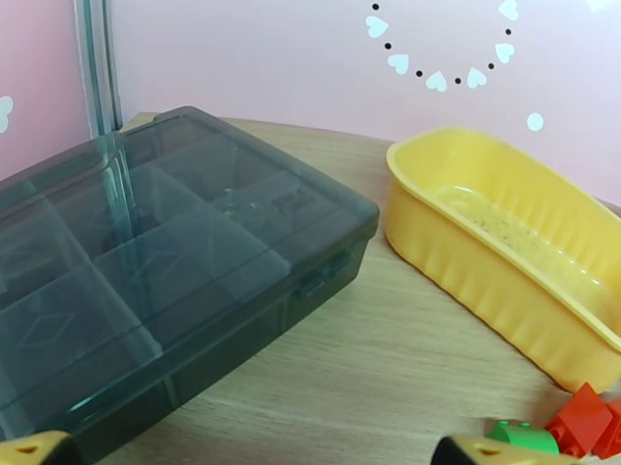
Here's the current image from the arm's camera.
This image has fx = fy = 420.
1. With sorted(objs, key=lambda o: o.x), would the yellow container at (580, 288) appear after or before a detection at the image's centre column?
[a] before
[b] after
[b]
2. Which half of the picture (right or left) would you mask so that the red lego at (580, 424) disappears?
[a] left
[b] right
[b]
